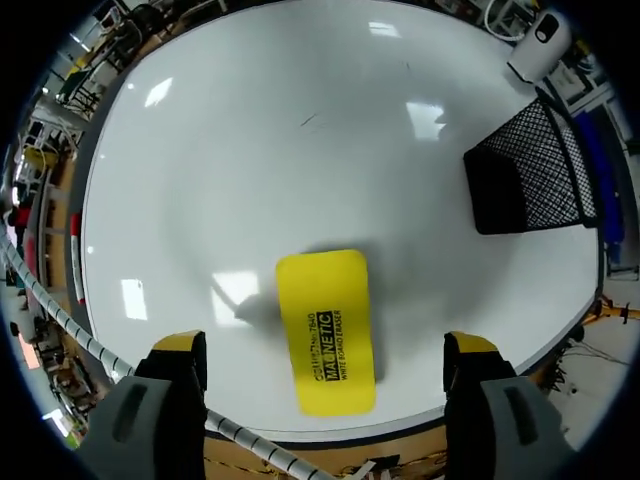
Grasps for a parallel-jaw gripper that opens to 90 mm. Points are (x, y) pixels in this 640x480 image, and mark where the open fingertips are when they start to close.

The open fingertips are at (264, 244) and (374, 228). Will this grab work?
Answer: No

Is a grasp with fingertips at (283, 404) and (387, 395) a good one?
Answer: No

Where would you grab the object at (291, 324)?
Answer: [[276, 339], [383, 328]]

